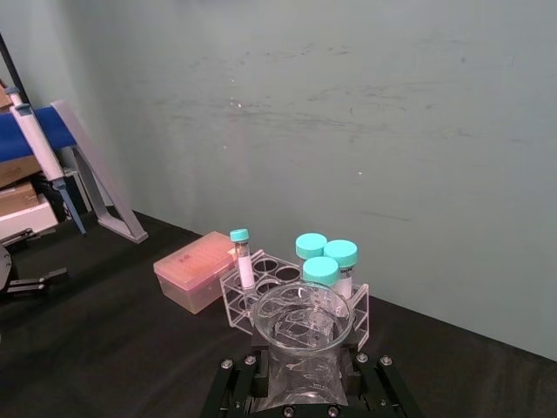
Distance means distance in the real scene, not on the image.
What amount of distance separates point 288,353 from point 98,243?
66.0 cm

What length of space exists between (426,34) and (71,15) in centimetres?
121.2

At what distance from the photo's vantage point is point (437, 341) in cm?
37.6

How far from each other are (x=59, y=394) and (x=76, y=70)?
4.336 ft

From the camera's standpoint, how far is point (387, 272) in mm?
774

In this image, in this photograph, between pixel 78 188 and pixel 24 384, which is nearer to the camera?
pixel 24 384

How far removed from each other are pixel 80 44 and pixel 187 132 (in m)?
0.60

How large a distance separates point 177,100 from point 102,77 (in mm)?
429

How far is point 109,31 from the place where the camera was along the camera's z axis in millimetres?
1074

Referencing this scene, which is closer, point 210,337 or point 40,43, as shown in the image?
point 210,337

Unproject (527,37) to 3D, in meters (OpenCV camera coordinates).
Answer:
(0.341, -0.235, 0.464)

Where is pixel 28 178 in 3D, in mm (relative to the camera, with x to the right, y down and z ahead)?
(-1227, -155, 1669)

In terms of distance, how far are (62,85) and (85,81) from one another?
233 millimetres

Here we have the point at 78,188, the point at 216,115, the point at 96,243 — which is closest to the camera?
the point at 96,243

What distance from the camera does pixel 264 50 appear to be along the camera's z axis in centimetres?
73.7

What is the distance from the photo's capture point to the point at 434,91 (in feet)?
1.84

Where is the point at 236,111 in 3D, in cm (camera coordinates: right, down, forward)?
(-10.5, -24.9, 86.5)

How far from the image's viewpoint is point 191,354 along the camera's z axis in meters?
0.40

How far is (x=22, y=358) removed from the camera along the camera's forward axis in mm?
433

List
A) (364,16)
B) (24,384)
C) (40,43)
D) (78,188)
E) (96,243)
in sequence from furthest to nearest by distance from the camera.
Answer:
(78,188) > (40,43) > (96,243) > (364,16) > (24,384)

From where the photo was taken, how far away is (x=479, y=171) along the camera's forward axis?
1.864 ft

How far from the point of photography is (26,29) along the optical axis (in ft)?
4.75

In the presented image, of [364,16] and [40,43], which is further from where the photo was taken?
[40,43]
